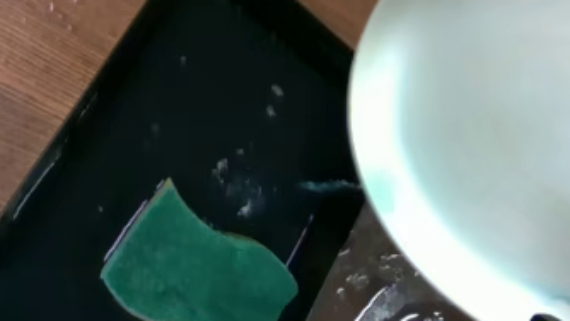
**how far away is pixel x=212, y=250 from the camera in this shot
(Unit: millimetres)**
354 mm.

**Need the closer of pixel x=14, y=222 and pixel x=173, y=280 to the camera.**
Pixel x=14, y=222.

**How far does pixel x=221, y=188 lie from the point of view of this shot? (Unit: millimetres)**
358 mm.

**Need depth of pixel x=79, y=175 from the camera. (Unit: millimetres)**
314 mm.

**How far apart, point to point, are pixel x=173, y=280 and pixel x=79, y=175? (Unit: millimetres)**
87 mm.

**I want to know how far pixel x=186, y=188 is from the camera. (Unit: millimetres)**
346 mm.

